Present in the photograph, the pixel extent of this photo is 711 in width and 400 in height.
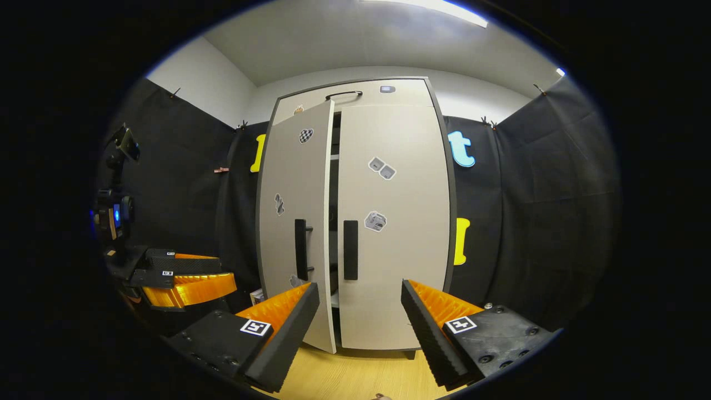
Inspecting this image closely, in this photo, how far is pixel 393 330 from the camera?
0.979 feet

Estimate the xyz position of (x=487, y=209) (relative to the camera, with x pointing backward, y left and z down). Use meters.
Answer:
(-0.816, -0.760, 0.029)

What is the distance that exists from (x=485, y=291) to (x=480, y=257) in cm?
27.4

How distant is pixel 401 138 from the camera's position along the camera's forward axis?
33.8 cm

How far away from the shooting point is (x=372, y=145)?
33.7 centimetres

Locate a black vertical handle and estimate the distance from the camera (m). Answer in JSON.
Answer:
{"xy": [349, 250], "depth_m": 0.308}

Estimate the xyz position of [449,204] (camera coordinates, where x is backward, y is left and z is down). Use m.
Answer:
(-0.320, -0.185, -0.001)

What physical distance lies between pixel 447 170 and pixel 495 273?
0.933 meters

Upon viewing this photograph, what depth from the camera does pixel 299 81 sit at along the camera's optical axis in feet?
4.393

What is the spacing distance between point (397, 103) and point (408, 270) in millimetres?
494

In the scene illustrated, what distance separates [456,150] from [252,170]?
1.288 meters

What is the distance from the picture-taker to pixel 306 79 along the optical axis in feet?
4.448

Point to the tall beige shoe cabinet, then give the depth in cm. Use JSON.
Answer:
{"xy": [389, 91], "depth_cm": 43.0}

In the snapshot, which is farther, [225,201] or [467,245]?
[225,201]

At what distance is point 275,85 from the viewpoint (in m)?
1.346

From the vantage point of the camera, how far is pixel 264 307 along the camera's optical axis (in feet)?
0.285

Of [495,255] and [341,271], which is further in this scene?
[495,255]

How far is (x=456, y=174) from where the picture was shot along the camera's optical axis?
0.887m

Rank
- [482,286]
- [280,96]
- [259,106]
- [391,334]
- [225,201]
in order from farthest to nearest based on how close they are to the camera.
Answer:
[259,106]
[225,201]
[482,286]
[280,96]
[391,334]
